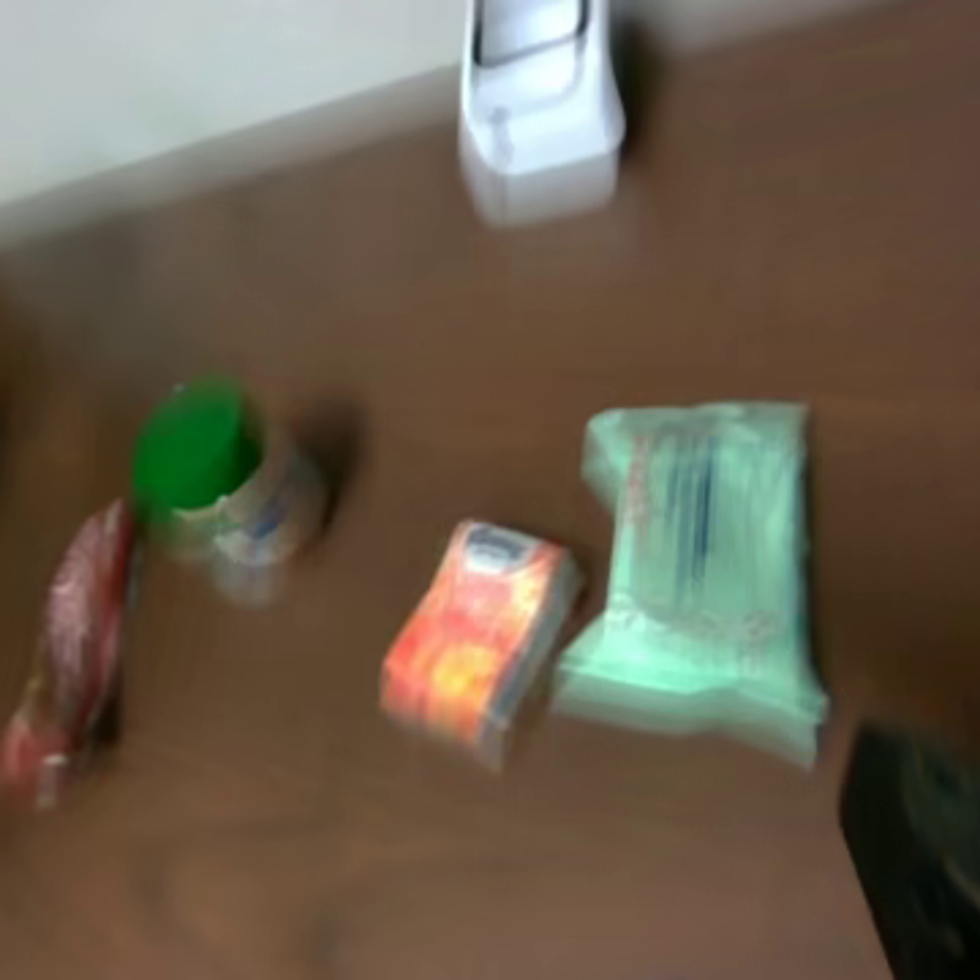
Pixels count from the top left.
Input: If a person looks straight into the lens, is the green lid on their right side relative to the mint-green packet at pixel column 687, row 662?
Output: yes
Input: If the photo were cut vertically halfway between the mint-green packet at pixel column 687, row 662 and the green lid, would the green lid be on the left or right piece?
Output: left
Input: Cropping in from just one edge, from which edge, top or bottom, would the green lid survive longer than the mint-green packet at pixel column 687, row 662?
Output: bottom
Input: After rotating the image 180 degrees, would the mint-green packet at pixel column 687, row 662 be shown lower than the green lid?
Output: no
